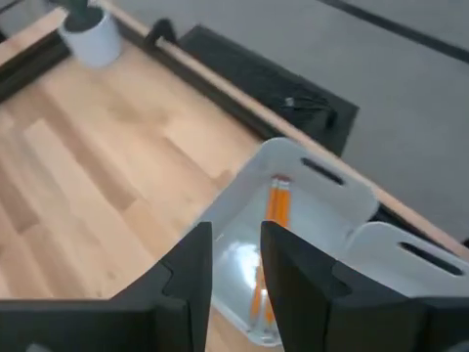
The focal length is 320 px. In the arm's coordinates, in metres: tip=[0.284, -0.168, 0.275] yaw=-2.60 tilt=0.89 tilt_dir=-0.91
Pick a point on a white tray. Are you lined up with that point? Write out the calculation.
White tray: pixel (334, 203)
Spot straight below the gripper: (254, 319)
Error right in the picture ≈ 0.107 m
Error up in the picture ≈ 0.127 m
Picture right, in the arm's axes = (cos(yaw), sin(yaw)) = (cos(-2.60), sin(-2.60)) = (-0.857, -0.516)
Picture up, in the arm's axes = (-sin(yaw), cos(yaw)) = (0.516, -0.857)
Move = error right × picture right + error up × picture up = 0.107 × (-0.857, -0.516) + 0.127 × (0.516, -0.857) = (-0.026, -0.164) m
Goal = tip + move = (0.284, -0.168) + (-0.026, -0.164) = (0.258, -0.332) m
Length of the move = √((-0.026)² + (-0.164)²) = 0.166 m
Lined up (within 0.02 m)? 0.166 ≥ 0.02, so no
